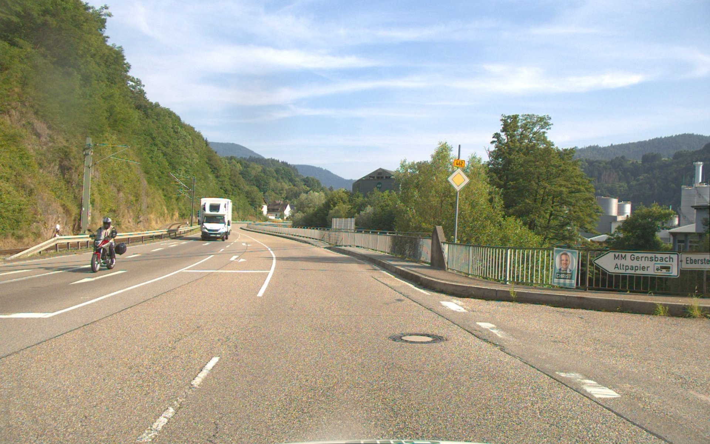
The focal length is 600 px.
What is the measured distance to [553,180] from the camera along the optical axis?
7748cm

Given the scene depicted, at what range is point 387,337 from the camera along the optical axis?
28.2 feet

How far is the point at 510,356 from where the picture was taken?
7.34m

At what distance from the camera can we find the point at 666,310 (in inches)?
443

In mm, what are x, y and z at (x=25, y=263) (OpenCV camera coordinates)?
(-13528, 1753, 24080)

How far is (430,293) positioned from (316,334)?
686 centimetres

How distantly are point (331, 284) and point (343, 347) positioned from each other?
9.26 meters

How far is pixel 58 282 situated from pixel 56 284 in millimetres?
620

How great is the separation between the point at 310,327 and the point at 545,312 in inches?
192

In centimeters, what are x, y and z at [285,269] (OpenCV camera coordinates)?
(-294, 189, 2331)

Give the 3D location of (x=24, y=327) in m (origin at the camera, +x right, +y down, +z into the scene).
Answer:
(-5.14, 1.58, 9.13)

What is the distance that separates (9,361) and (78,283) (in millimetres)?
9948

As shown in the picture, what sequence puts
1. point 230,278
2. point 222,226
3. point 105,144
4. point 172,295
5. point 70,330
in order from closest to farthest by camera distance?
point 70,330 → point 172,295 → point 230,278 → point 222,226 → point 105,144

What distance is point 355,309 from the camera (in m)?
11.7

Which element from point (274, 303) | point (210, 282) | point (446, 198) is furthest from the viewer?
point (446, 198)

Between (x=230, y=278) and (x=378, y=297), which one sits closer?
(x=378, y=297)

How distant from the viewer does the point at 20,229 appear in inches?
1494

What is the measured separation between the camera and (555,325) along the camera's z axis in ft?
33.1

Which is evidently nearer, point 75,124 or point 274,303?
point 274,303

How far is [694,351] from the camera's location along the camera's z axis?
7.86 meters

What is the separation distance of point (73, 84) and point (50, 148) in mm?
13317

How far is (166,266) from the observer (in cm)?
2397

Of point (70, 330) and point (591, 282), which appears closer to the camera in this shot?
point (70, 330)
